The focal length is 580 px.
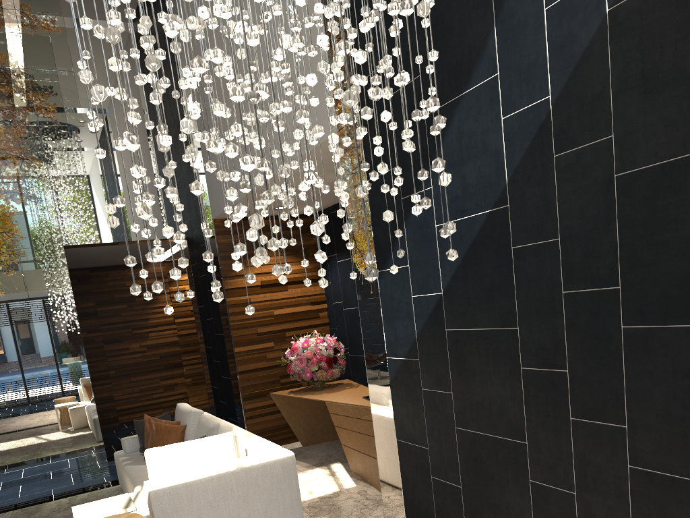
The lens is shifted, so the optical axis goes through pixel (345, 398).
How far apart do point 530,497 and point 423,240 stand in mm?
1496

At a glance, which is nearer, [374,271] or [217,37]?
[374,271]

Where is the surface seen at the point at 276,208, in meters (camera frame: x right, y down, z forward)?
(-0.77, -2.14, 6.53)

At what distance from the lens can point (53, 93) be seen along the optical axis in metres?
6.21

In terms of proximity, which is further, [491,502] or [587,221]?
[491,502]

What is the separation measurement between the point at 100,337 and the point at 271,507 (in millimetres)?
7371

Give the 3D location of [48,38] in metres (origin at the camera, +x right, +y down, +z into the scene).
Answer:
(-3.13, -3.81, 6.15)

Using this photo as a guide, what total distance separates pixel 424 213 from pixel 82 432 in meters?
5.95

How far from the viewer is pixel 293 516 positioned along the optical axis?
422cm

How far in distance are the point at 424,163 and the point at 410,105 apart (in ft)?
1.05

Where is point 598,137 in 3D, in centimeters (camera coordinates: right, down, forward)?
(95, -97, 217)

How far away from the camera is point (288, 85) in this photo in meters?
1.76

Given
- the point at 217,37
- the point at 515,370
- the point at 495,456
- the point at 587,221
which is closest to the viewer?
the point at 587,221

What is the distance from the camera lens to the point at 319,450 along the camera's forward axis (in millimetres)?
6853

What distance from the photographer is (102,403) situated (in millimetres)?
10311

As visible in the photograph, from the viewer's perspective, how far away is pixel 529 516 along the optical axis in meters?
2.90

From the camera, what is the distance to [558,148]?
2.34 m

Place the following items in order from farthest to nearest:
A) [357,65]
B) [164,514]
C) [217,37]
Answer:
[217,37] → [164,514] → [357,65]

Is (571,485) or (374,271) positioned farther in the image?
(571,485)

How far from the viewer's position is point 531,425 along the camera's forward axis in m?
2.77

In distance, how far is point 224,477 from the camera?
13.0 ft

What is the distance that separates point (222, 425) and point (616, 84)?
140 inches

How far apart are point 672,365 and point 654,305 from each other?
226mm
